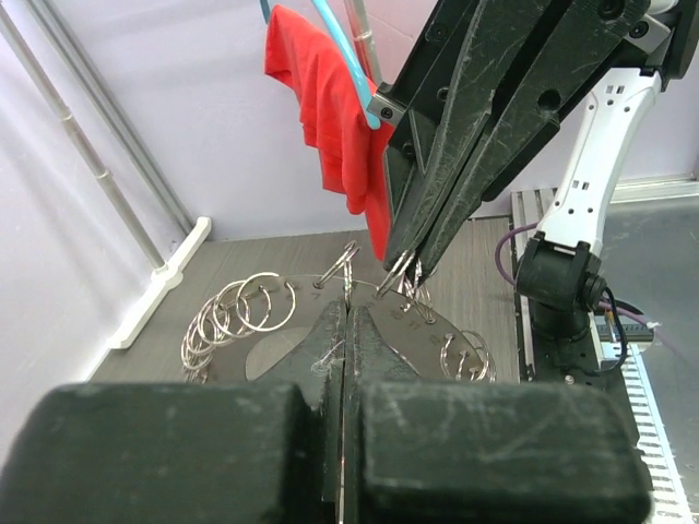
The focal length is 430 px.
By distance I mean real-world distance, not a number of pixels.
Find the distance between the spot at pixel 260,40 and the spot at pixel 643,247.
66.8 centimeters.
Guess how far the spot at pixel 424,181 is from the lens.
15.9 centimeters.
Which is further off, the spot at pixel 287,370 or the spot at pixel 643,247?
The spot at pixel 643,247.
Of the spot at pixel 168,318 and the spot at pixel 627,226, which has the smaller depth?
The spot at pixel 627,226.
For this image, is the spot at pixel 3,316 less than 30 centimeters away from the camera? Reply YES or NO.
NO.
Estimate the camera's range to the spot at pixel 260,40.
68.7 centimeters.
